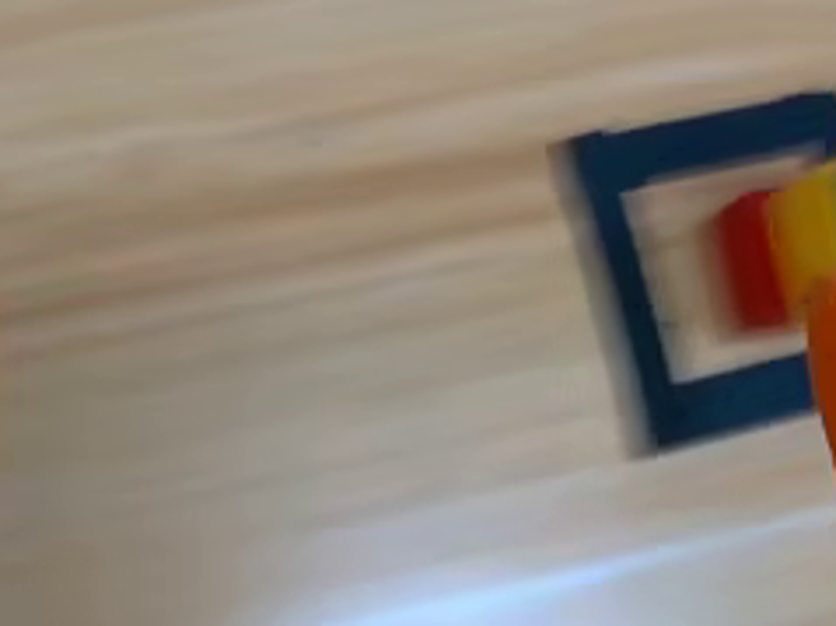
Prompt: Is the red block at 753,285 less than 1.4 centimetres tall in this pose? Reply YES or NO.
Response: NO

